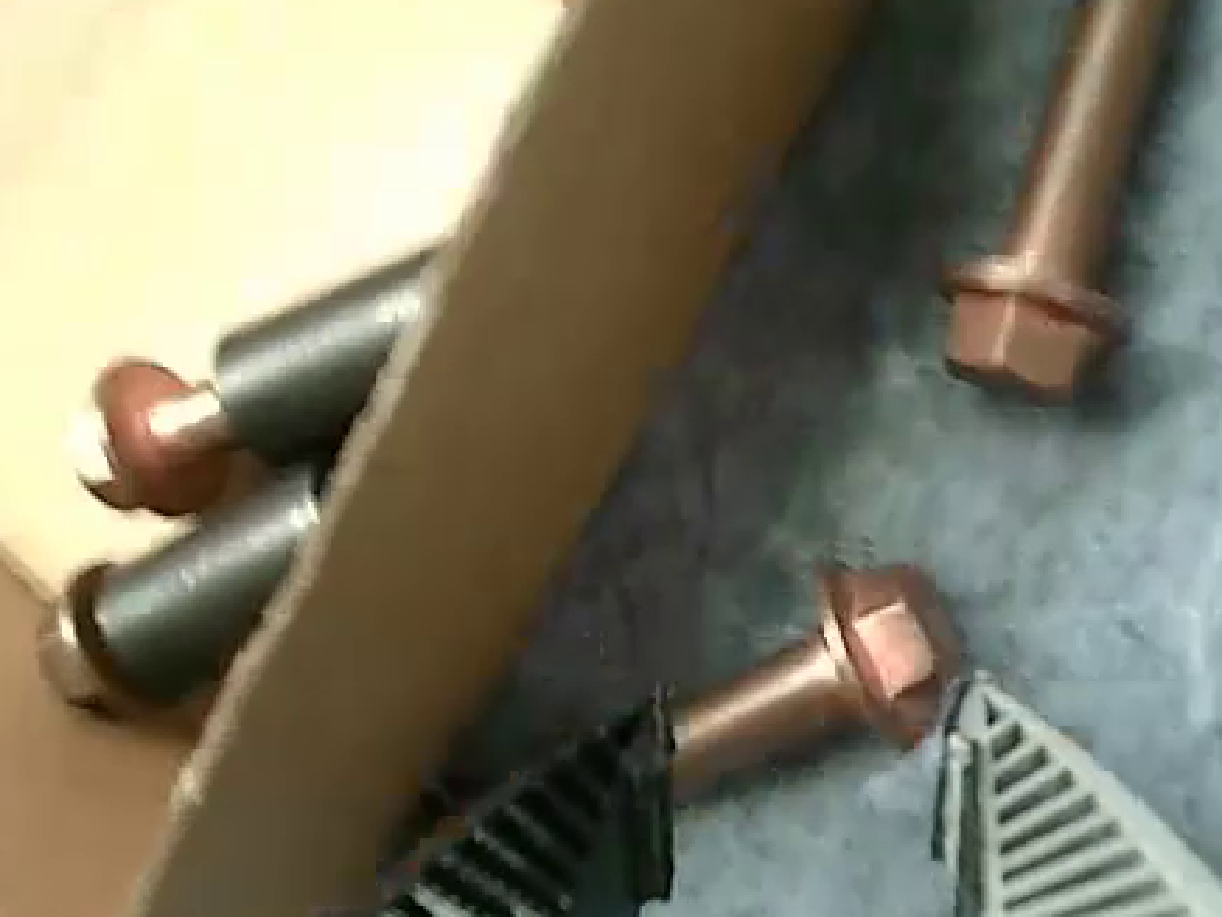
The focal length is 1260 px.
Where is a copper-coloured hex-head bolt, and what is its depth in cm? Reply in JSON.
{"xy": [881, 657], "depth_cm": 13.0}
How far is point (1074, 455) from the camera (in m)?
0.14
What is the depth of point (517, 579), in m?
0.15
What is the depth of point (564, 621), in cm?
15.5
